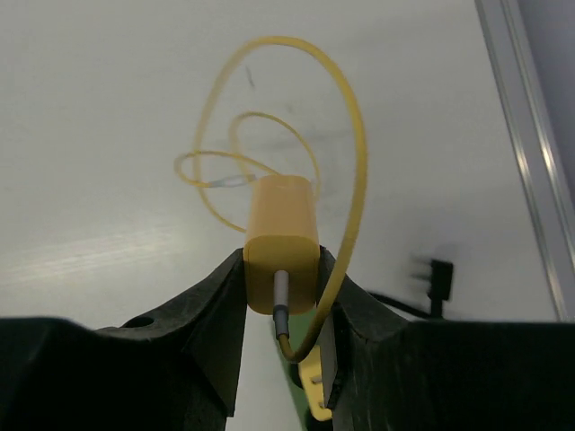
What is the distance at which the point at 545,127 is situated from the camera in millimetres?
371

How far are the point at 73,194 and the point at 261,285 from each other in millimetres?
293

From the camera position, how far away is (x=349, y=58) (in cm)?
34.6

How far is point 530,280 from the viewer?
1.140ft

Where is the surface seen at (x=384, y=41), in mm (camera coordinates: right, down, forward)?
(89, -171, 349)

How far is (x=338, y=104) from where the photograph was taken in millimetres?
342

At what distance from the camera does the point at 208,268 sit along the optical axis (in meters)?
0.325

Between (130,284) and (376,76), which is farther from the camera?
(376,76)

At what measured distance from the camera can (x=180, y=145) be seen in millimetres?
328

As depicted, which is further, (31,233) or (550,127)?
(550,127)

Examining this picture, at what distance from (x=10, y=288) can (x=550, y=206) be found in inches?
20.79

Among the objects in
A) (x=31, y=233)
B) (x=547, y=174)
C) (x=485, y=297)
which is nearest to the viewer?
(x=31, y=233)

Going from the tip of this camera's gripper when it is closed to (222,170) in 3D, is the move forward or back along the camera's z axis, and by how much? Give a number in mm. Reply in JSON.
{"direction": "forward", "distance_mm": 181}

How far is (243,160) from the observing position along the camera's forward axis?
33.2 centimetres

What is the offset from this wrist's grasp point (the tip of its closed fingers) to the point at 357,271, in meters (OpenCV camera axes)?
(0.064, 0.036, 0.185)

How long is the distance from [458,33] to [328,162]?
0.192 m

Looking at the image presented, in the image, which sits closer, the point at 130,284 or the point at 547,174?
the point at 130,284

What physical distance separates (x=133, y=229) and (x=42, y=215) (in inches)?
3.22

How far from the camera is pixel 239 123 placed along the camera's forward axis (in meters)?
0.334

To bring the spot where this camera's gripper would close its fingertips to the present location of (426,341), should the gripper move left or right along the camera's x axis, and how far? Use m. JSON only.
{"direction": "right", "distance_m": 0.018}

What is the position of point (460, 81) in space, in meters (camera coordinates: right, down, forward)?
(0.167, -0.134, 0.354)

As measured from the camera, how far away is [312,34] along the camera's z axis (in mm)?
344

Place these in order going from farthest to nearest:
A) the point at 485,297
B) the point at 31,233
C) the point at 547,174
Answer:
the point at 547,174 → the point at 485,297 → the point at 31,233

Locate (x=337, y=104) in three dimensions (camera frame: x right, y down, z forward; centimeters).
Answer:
(4.1, -10.6, 34.2)

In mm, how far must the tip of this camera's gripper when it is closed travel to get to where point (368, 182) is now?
211

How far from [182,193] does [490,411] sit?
0.321m

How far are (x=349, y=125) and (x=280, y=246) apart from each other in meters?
0.245
